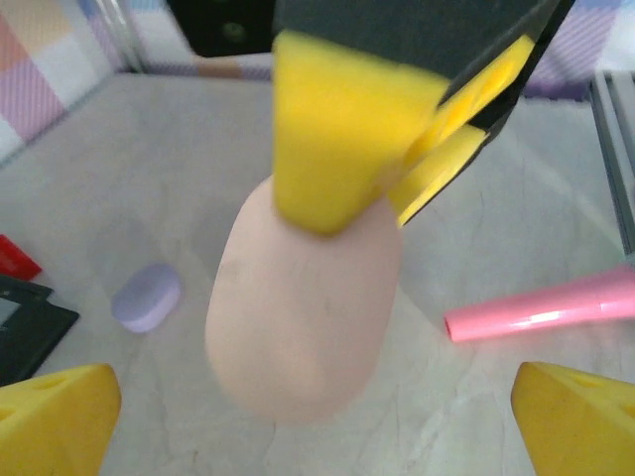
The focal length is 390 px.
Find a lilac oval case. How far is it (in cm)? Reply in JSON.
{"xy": [147, 296], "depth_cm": 31.4}
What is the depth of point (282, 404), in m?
0.083
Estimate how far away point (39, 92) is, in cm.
56.8
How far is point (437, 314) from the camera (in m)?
0.305
